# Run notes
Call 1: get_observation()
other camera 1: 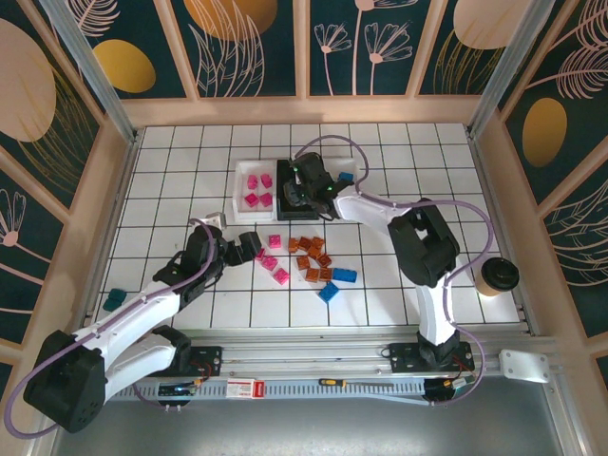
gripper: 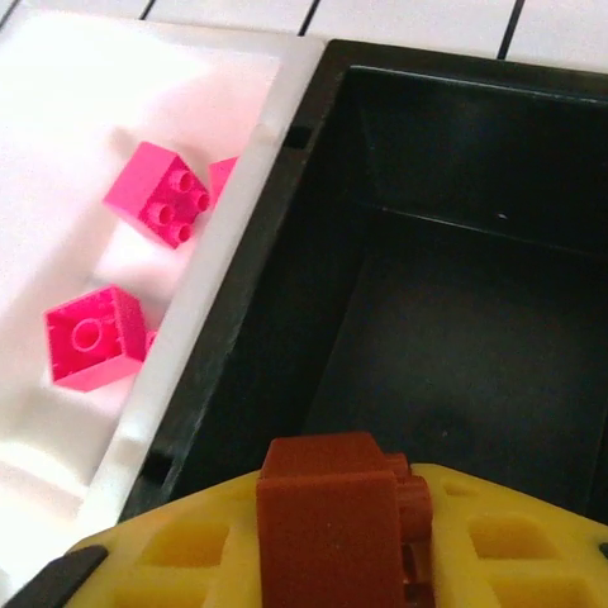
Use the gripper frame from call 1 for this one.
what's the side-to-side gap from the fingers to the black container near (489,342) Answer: 5 cm to the right
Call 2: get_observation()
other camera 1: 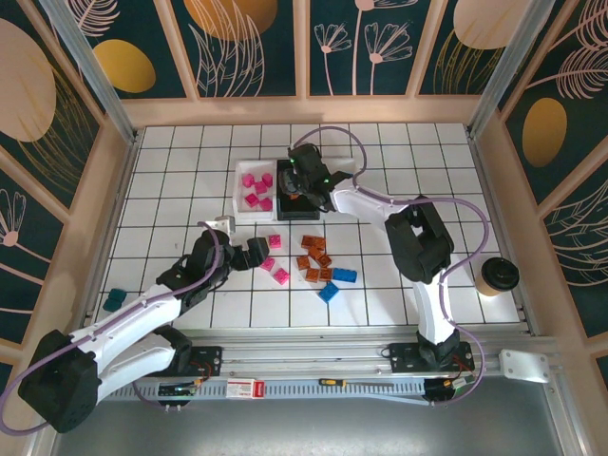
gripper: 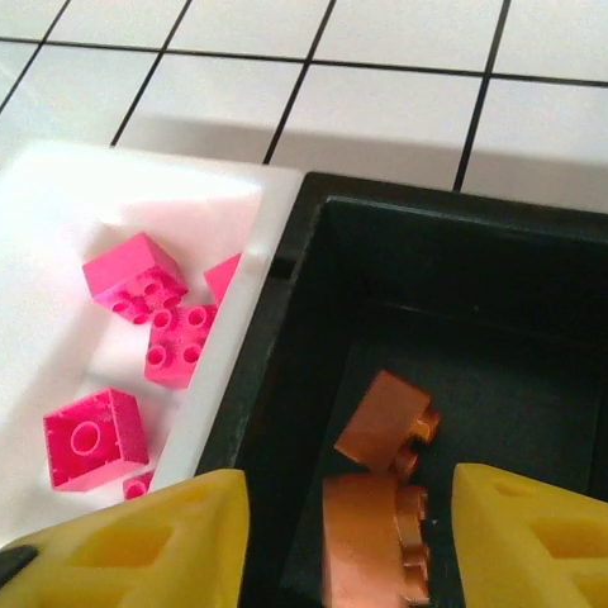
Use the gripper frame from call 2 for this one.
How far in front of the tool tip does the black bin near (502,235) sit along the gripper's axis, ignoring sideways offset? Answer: approx. 7 cm
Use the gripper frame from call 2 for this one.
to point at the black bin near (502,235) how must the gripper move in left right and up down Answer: 4 cm to the right / 3 cm up
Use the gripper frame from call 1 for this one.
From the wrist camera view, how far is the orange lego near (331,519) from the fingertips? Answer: approx. 3 cm
